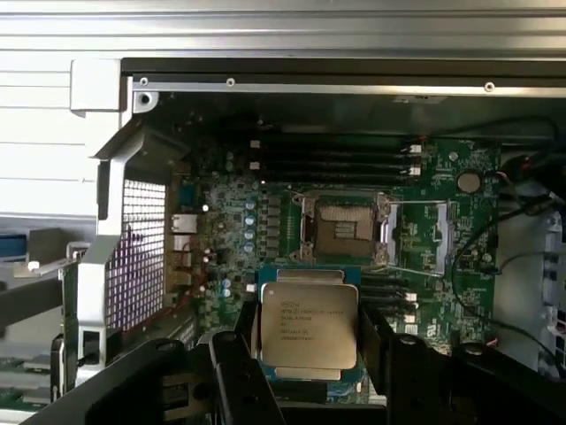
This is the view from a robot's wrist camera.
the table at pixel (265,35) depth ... 37 cm
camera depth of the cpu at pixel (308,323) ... 14 cm
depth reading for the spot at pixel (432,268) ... 34 cm
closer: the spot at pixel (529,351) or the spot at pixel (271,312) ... the spot at pixel (271,312)
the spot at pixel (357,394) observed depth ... 34 cm
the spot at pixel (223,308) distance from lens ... 35 cm
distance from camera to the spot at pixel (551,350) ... 34 cm
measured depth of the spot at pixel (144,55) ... 37 cm
